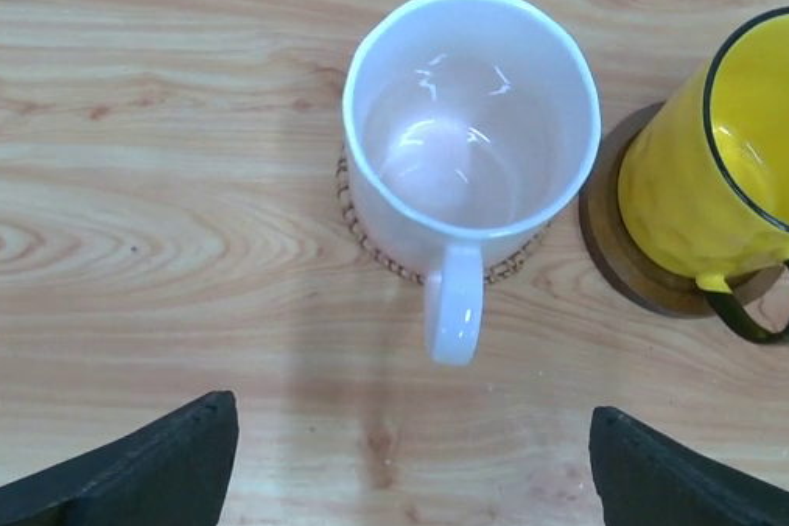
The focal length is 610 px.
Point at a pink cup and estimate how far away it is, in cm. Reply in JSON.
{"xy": [472, 108], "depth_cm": 27.6}
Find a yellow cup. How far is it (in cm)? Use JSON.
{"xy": [780, 148], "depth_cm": 27.6}
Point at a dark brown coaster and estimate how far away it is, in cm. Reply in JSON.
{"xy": [618, 255], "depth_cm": 28.9}
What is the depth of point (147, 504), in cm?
10.0
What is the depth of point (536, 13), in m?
0.207
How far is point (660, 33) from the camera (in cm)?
31.7
